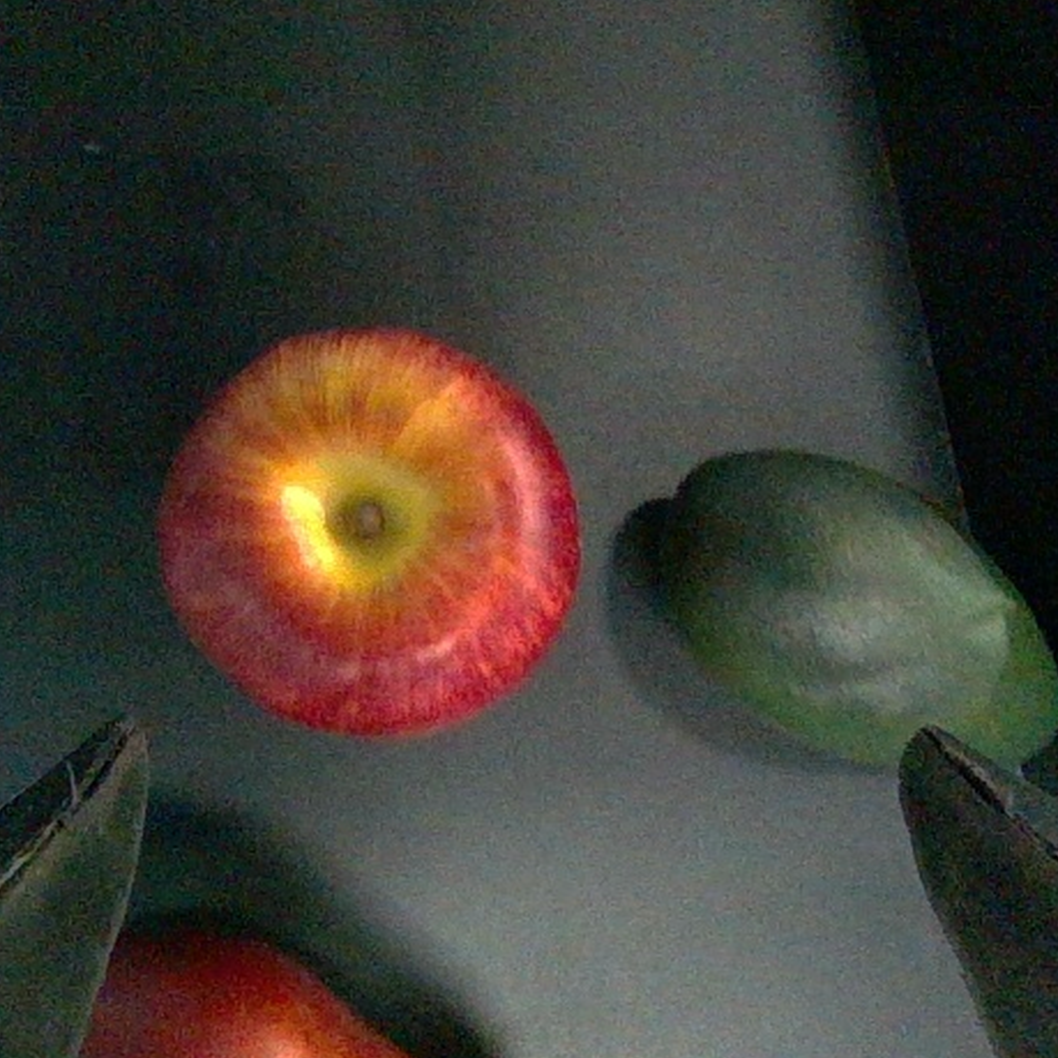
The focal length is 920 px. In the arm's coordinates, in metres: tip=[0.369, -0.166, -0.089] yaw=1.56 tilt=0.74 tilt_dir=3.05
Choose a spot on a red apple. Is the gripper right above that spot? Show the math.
Red apple: at (369, 529)
Spot straight below the gripper: (440, 751)
Gap right in the picture ≈ -0.017 m
Gap up in the picture ≈ 0.037 m
Picture right, in the arm's axes = (cos(yaw), sin(yaw)) = (cos(1.56), sin(1.56)) = (0.011, 1.000)
Picture up, in the arm's axes = (-sin(yaw), cos(yaw)) = (-1.000, 0.011)
Move = gap right · picture right + gap up · picture up = -0.017 · (0.011, 1.000) + 0.037 · (-1.000, 0.011) = (-0.037, -0.017) m
Goal = tip + move = (0.369, -0.166) + (-0.037, -0.017) = (0.332, -0.183) m
Length of the move = √((-0.037)² + (-0.017)²) = 0.041 m
Lined up (within 0.02 m)? 0.041 ≥ 0.02, so no
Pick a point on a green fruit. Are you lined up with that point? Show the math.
Green fruit: at (851, 602)
Spot straight below the gripper: (440, 751)
Gap right in the picture ≈ 0.077 m
Gap up in the picture ≈ 0.030 m
Picture right, in the arm's axes = (cos(yaw), sin(yaw)) = (cos(1.56), sin(1.56)) = (0.011, 1.000)
Picture up, in the arm's axes = (-sin(yaw), cos(yaw)) = (-1.000, 0.011)
Move = gap right · picture right + gap up · picture up = 0.077 · (0.011, 1.000) + 0.030 · (-1.000, 0.011) = (-0.029, 0.077) m
Goal = tip + move = (0.369, -0.166) + (-0.029, 0.077) = (0.340, -0.089) m
Length of the move = √((-0.029)² + 0.077²) = 0.082 m
Lined up (within 0.02 m)? 0.082 ≥ 0.02, so no
